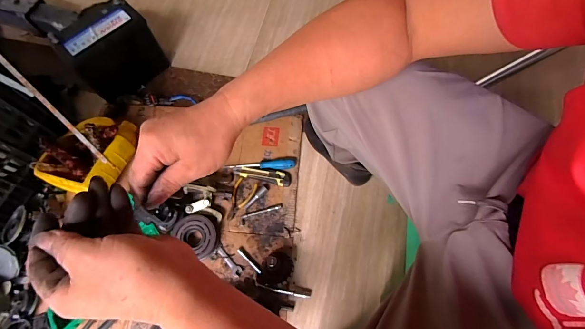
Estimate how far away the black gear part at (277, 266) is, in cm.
71.4
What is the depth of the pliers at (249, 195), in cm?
80.5
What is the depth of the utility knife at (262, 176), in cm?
83.1
